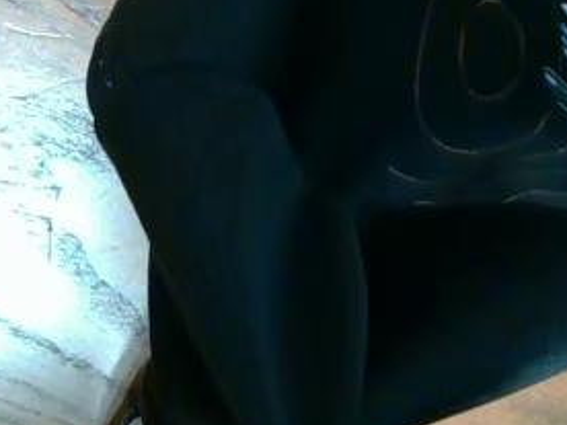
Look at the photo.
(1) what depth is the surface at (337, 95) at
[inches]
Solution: 7 inches.
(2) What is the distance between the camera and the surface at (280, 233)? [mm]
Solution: 121 millimetres.
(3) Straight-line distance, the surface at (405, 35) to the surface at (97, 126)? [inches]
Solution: 3 inches.
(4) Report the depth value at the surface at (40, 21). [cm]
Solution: 16 centimetres.
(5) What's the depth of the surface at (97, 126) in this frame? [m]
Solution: 0.16 metres.
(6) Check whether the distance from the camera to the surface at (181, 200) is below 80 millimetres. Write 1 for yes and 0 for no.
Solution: 0
